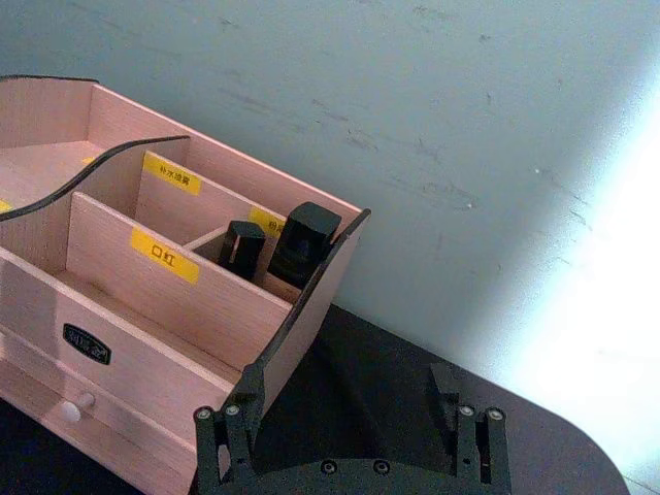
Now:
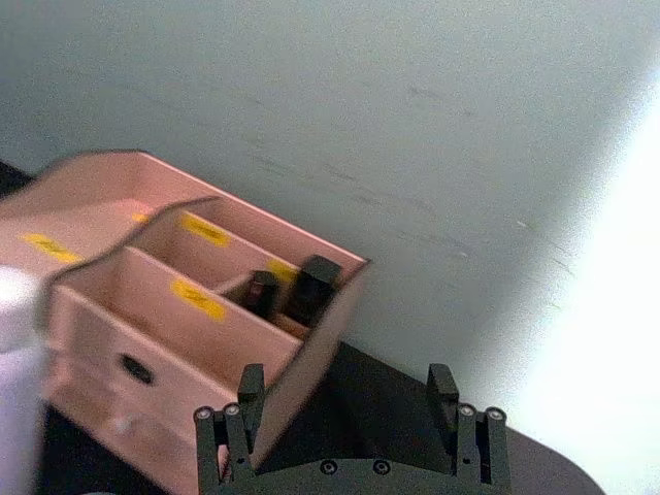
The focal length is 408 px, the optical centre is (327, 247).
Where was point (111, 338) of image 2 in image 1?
[55, 306]
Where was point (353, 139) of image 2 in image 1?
[346, 70]
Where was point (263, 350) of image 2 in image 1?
[246, 316]
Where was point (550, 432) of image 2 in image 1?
[549, 394]
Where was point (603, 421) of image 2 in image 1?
[606, 382]
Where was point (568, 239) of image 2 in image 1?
[587, 188]
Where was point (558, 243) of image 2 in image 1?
[575, 192]
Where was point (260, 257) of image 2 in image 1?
[240, 206]
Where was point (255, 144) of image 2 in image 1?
[230, 77]
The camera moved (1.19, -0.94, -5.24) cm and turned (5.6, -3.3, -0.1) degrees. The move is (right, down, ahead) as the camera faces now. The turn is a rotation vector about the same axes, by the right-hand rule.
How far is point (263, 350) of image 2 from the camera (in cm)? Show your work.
In image 1: (246, 316)
Lens distortion: small
Corrected for the turn = (246, 316) rotated by (-5.6, 3.3, 0.1) degrees = (269, 357)
Parallax in y = 357 - 350 = 7 px, too small to triangulate
Depth by eye ≈ 28.6 cm
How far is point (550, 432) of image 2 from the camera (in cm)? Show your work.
In image 1: (549, 394)
Lens distortion: small
Corrected for the turn = (549, 394) rotated by (-5.6, 3.3, 0.1) degrees = (591, 447)
Parallax in x = 591 - 550 = 41 px
Pixels from centre = 591 - 327 = 264 px
Depth = (focal length · move right - pixels from centre · move ahead) / parallax = (408 · 1.19 - 264 · (-5.24)) / 41 = (485.52 - (-1383.36)) / 41 = 1868.88 / 41 = 45.6 cm
